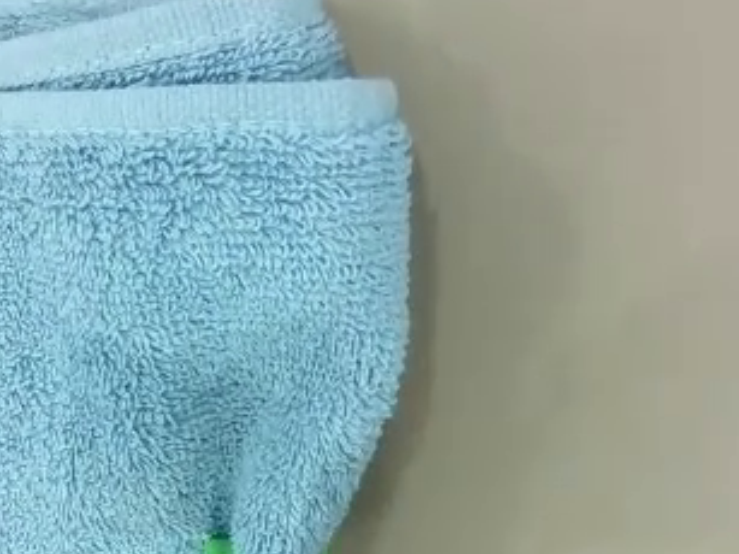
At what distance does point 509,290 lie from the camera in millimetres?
147

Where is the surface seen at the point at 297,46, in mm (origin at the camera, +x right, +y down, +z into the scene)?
(-10, -35, 128)

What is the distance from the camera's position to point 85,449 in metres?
0.14

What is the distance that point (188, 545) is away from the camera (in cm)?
13.9

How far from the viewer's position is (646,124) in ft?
0.46

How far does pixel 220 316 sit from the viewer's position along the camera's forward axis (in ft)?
0.44

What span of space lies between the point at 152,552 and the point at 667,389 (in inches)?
3.70

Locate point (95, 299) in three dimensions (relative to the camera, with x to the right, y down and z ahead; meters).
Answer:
(-0.043, 0.003, 0.134)

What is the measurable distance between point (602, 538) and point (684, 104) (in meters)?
0.08

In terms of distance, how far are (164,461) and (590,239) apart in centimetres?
8.0

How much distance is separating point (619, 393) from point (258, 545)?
0.221ft

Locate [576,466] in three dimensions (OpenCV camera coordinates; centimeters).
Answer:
(3.8, 3.3, 15.1)

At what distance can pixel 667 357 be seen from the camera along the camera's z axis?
0.15m

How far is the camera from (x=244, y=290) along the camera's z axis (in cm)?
13.2

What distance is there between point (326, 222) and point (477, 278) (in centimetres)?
3.3

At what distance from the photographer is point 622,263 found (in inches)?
5.69

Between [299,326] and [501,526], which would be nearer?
[299,326]

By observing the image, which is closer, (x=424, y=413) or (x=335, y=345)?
(x=335, y=345)

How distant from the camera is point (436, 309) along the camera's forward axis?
0.15m

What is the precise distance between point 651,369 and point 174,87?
3.62 inches
